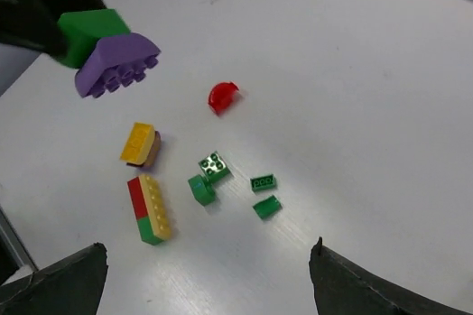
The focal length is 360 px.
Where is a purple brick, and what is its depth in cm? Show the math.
Pixel: (118, 61)
Opposite edges: (106, 37), (125, 87)
Size in pixels = sqrt((125 - 106)**2 + (87 - 37)**2) = 53 px
Real size ~ 3.3 cm
Distance from the camera = focal length * real size / size in pixels = 360 * 3.3 / 53 = 22.4 cm
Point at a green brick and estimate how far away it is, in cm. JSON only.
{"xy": [84, 27], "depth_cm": 21.1}
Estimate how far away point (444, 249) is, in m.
0.389
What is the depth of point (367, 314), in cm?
9.1
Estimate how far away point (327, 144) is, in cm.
46.8
